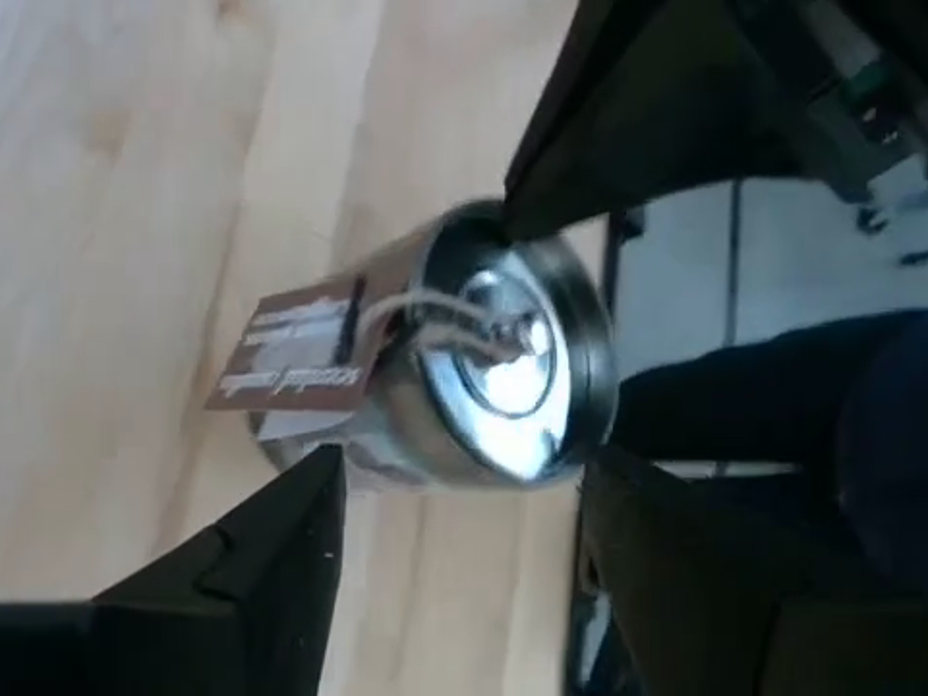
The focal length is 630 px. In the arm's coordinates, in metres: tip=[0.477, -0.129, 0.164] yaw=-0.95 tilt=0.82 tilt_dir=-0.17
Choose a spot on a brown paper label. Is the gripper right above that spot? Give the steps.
Brown paper label: pixel (300, 366)
Going straight down, the gripper lands at: (169, 470)
Offset right in the picture ≈ -0.002 m
Offset up in the picture ≈ 0.025 m
Picture right, in the arm's axes = (cos(yaw), sin(yaw)) = (cos(-0.95), sin(-0.95)) = (0.582, -0.813)
Picture up, in the arm's axes = (-sin(yaw), cos(yaw)) = (0.813, 0.582)
Move = offset right × picture right + offset up × picture up = -0.002 × (0.582, -0.813) + 0.025 × (0.813, 0.582) = (0.019, 0.016) m
Goal = tip + move = (0.477, -0.129) + (0.019, 0.016) = (0.496, -0.113) m
Distance to move = √(0.019² + 0.016²) = 0.025 m
Lined up (within 0.02 m)? 0.025 ≥ 0.02, so no
